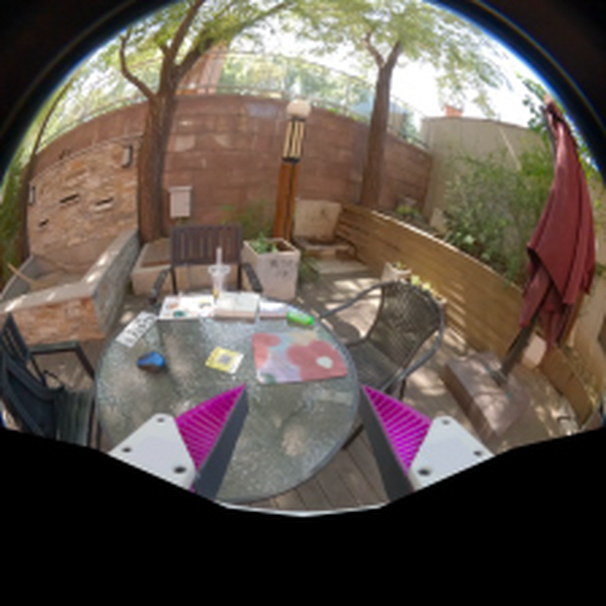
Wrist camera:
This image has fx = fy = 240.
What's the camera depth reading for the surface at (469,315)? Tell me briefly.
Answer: That's 2.08 meters.
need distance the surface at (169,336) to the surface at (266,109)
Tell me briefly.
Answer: About 3.61 meters apart.
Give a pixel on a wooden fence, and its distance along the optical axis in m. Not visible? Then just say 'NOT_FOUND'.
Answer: (447,271), 2.26 meters
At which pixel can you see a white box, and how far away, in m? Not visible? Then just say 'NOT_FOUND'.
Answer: (185,312), 0.77 meters
